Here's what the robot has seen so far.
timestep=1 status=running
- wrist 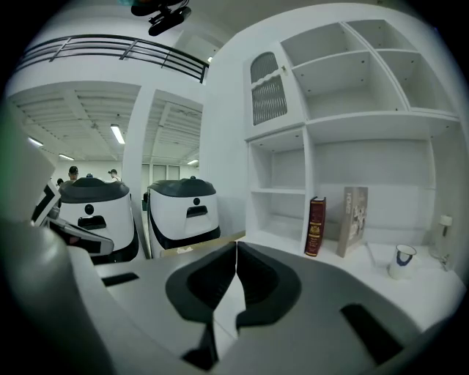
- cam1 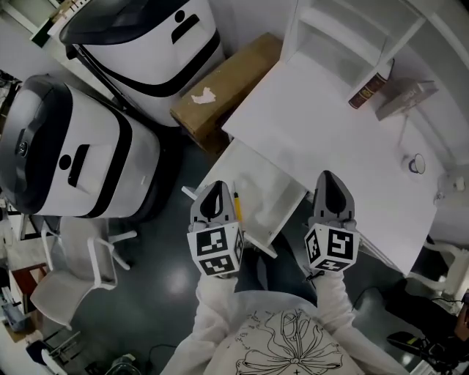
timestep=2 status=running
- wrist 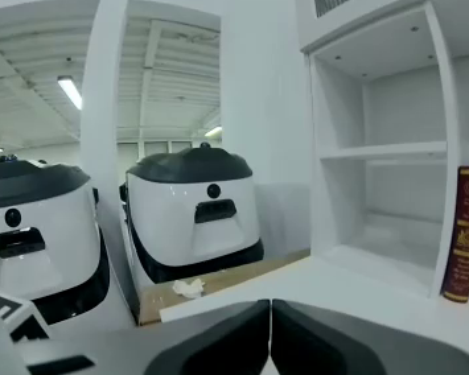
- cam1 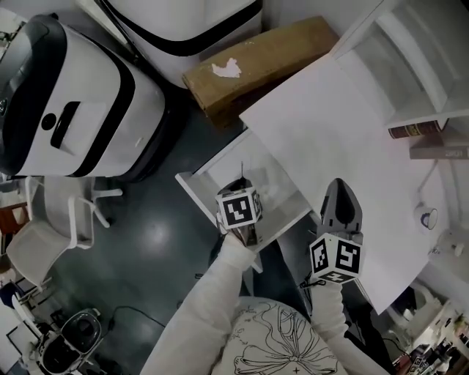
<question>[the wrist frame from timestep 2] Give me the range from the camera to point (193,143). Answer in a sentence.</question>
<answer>The z-distance from the camera to point (193,143) is 5.82 metres.</answer>
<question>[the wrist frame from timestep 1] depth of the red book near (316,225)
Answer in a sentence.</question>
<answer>The estimated depth of the red book near (316,225) from the camera is 0.35 metres.</answer>
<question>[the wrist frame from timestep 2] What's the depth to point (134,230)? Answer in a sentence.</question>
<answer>Along the camera's viewing axis, point (134,230) is 0.79 metres out.</answer>
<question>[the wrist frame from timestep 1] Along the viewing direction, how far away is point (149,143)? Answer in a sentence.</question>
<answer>From where the picture was taken, point (149,143) is about 3.25 metres away.</answer>
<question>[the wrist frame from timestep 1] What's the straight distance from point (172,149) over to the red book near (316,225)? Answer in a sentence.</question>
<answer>The distance of point (172,149) from the red book near (316,225) is about 5.24 metres.</answer>
